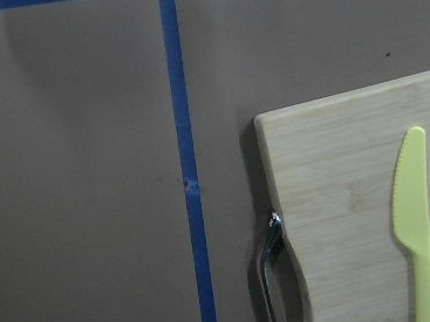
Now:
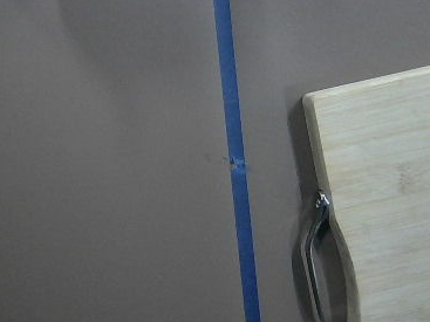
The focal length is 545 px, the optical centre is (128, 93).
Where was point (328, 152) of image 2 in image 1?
[279, 173]
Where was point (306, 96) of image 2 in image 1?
[257, 118]
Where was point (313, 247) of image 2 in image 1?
[268, 264]
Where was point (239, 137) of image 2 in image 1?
[192, 160]
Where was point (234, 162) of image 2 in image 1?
[188, 183]
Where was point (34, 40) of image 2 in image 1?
out of view
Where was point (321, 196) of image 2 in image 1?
[273, 215]
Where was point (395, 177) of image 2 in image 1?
[345, 195]
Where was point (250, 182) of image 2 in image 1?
[204, 203]
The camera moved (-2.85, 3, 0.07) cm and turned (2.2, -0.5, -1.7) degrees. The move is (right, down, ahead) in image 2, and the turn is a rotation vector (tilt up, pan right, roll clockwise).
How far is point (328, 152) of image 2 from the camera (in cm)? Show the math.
Same point in image 1: (279, 173)
Lens distortion: small
With the camera's turn undone = (279, 173) rotated by (-2.2, 0.5, 1.7) degrees = (282, 199)
Parallax in y = 199 - 152 = 47 px
Pixels from centre = 199 - 93 = 106 px
Depth = (focal length * move down - pixels from centre * move ahead) / parallax = (545 * 3 - 106 * 0.07) / 47 = (1635 - 7.42) / 47 = 1627.58 / 47 = 34.6 cm
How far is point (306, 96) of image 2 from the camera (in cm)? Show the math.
Same point in image 1: (257, 118)
Lens distortion: small
With the camera's turn undone = (257, 118) rotated by (-2.2, 0.5, 1.7) degrees = (261, 143)
Parallax in y = 143 - 96 = 47 px
Pixels from centre = 143 - 93 = 50 px
Depth = (focal length * move down - pixels from centre * move ahead) / parallax = (545 * 3 - 50 * 0.07) / 47 = (1635 - 3.5) / 47 = 1631.5 / 47 = 34.7 cm
